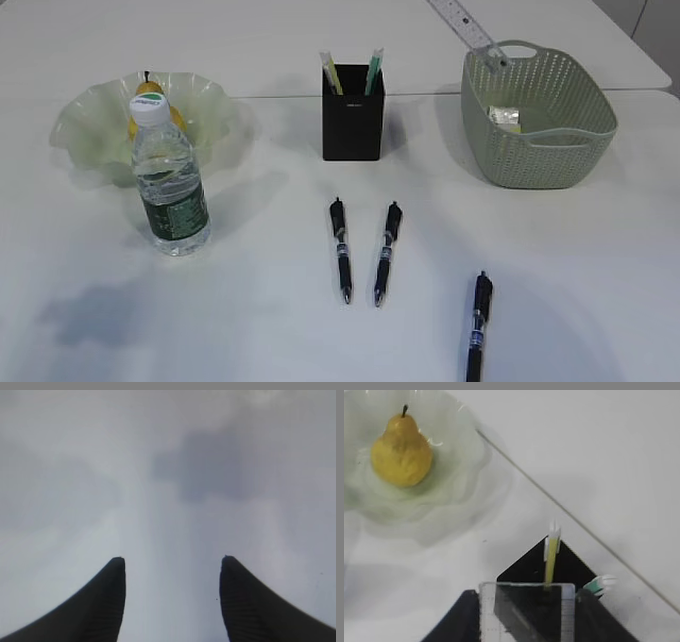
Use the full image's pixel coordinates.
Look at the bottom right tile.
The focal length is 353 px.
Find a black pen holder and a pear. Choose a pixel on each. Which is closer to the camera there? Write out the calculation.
Black pen holder: pixel (528, 568), depth ≈ 34.4 cm
Pear: pixel (401, 448), depth ≈ 41.7 cm
Comparison: 34.4 < 41.7
Answer: black pen holder
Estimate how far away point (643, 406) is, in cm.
58.2
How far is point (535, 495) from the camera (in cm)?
48.4
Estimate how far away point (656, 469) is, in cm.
52.3
